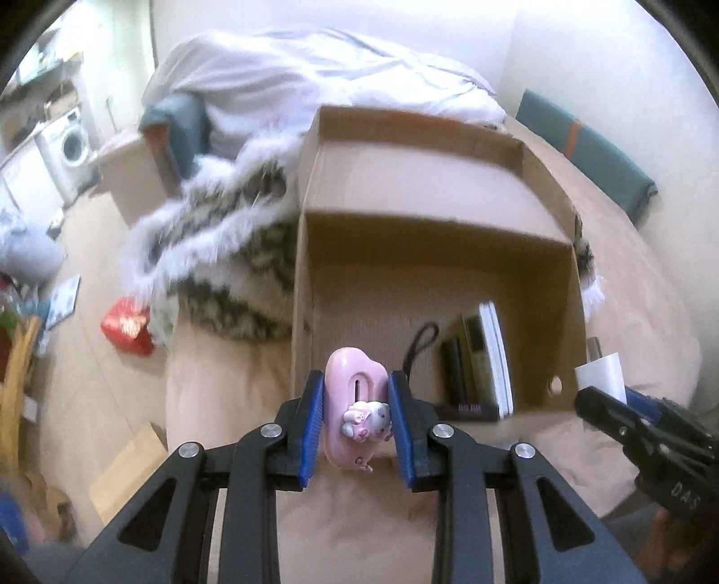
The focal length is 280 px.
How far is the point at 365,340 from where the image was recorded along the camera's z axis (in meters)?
0.293

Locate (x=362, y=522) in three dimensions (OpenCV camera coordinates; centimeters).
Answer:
(0.5, 20.6, 20.4)

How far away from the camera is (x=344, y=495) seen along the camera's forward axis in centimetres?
22.0

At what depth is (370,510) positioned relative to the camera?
0.212 m

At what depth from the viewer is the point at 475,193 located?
9.96 inches

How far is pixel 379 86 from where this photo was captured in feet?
2.331

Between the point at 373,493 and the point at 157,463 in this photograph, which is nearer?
the point at 373,493

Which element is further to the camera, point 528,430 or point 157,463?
point 157,463

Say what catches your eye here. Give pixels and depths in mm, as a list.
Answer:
- red packet (128, 325): 668 mm
- white remote (494, 359): 255 mm
- strap (411, 352): 293 mm
- small pig charm (357, 407): 104 mm
- open cardboard box (449, 234): 235 mm

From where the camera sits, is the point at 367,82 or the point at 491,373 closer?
the point at 491,373

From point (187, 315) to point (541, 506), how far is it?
385 mm

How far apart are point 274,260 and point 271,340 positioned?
93mm

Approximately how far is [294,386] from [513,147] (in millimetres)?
408

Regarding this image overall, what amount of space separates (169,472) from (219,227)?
10.72 inches

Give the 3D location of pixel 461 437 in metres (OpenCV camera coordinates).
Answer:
(0.032, 0.040, 0.073)

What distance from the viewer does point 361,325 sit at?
29.7 cm

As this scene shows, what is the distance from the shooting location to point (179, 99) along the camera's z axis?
31.2 cm

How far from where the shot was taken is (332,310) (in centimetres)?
29.8
